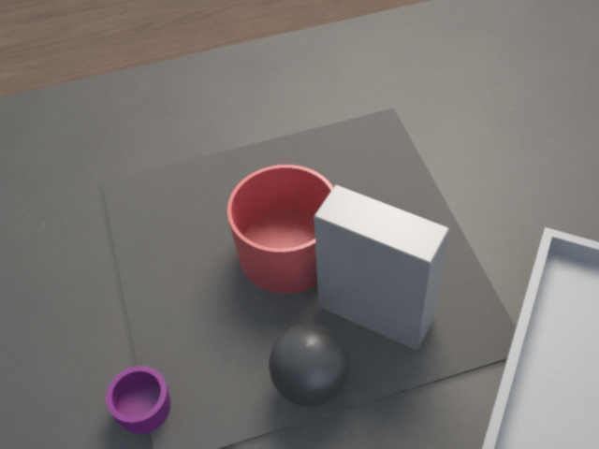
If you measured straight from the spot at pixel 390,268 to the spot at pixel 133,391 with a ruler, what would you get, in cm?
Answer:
Roughly 19.9 cm
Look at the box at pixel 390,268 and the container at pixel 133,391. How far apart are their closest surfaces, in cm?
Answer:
Roughly 12.4 cm
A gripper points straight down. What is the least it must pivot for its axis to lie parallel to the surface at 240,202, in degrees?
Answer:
Roughly 1 deg
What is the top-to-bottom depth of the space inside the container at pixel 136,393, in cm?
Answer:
Roughly 1.7 cm
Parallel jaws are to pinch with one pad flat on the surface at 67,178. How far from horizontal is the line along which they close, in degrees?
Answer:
Roughly 90 deg
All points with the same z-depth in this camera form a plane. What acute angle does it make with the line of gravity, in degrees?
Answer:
Roughly 52 deg
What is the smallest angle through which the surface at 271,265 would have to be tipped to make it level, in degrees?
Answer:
Roughly 88 deg
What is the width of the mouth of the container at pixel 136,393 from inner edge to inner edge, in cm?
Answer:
Roughly 3.3 cm
